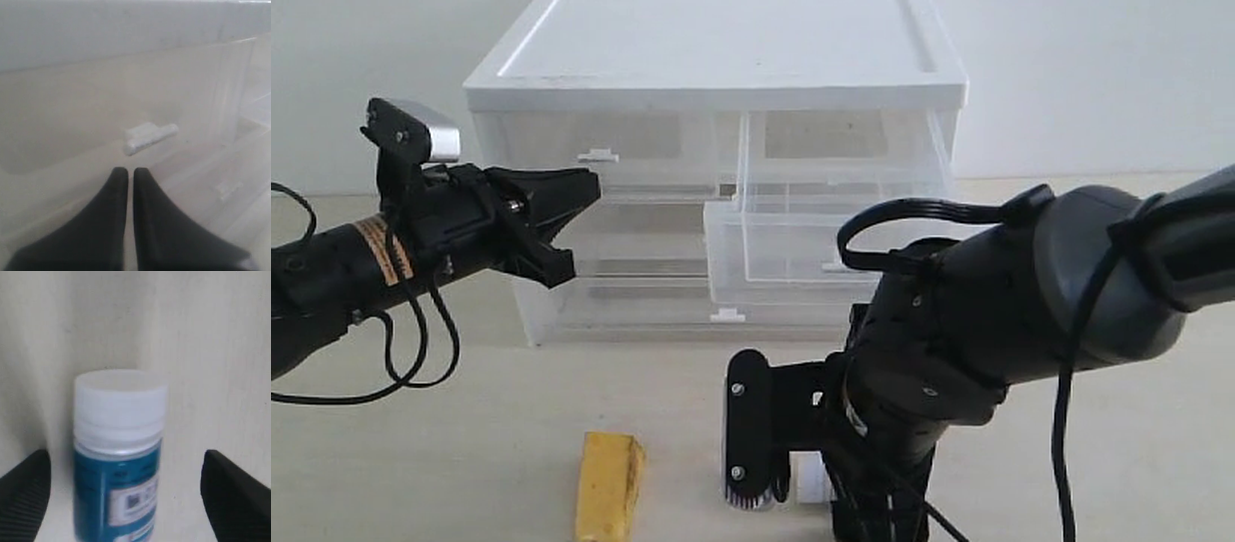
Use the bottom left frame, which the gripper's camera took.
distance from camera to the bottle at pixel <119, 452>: 98 millimetres
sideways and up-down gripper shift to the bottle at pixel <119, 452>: Left: 4 millimetres and up: 18 millimetres
